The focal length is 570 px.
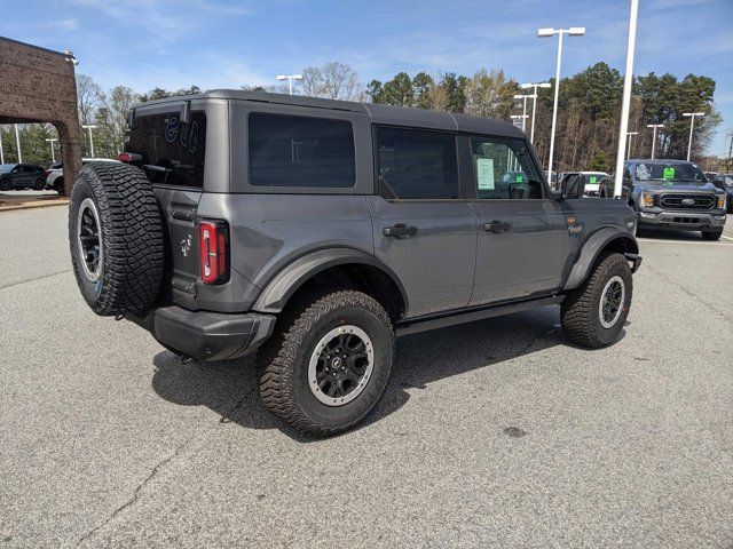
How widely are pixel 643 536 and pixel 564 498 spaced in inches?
15.1

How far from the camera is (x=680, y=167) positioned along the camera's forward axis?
581 inches

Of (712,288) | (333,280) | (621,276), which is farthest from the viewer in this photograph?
(712,288)

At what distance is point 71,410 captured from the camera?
12.2 feet

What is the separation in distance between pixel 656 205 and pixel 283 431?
494 inches

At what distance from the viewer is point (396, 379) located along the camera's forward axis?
14.3 feet

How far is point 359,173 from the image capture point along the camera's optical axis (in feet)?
11.6

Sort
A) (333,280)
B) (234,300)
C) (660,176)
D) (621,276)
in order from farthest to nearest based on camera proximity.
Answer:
(660,176), (621,276), (333,280), (234,300)

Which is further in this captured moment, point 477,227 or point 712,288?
point 712,288

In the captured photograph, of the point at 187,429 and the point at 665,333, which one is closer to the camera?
the point at 187,429

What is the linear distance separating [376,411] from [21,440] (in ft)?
6.91

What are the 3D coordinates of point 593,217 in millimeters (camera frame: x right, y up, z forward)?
(1979, 494, 4988)

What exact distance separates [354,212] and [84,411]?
219cm

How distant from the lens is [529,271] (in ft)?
14.7

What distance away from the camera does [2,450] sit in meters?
3.18

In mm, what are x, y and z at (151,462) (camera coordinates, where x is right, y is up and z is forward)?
(-1154, -1013, 3080)

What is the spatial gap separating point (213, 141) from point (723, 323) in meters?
5.78

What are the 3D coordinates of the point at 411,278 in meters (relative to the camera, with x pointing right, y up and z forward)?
(0.29, -0.03, 3.71)

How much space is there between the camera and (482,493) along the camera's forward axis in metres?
2.83

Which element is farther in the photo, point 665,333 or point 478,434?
point 665,333

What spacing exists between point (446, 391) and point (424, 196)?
1415 millimetres

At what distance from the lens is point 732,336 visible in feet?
18.6

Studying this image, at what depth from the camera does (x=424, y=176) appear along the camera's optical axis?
3.89m
